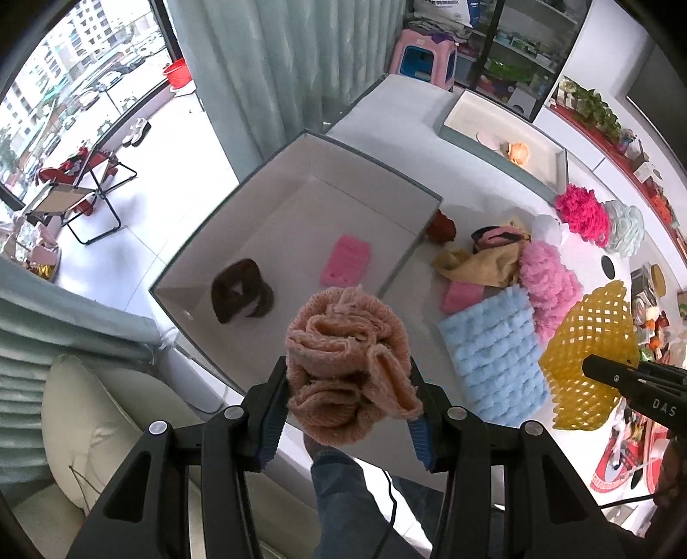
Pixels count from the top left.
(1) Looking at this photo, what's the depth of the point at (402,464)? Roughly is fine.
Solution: Roughly 27 centimeters from the viewpoint.
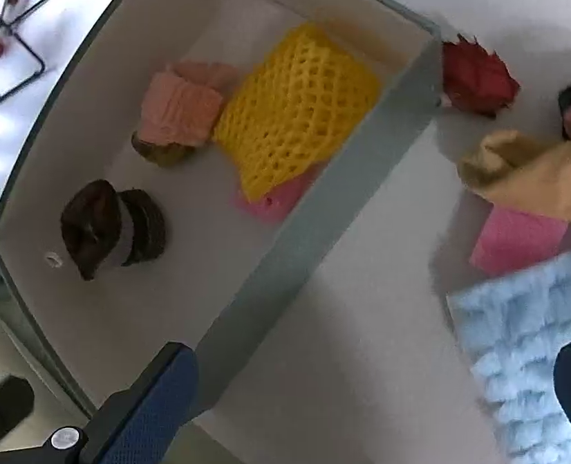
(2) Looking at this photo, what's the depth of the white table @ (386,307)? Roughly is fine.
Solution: Roughly 26 centimeters from the viewpoint.
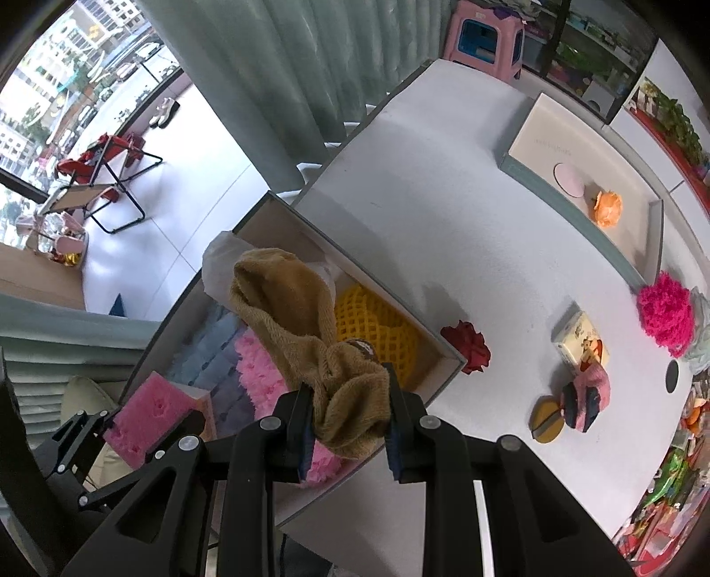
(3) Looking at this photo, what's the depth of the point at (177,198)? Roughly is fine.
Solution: Roughly 107 centimeters from the viewpoint.
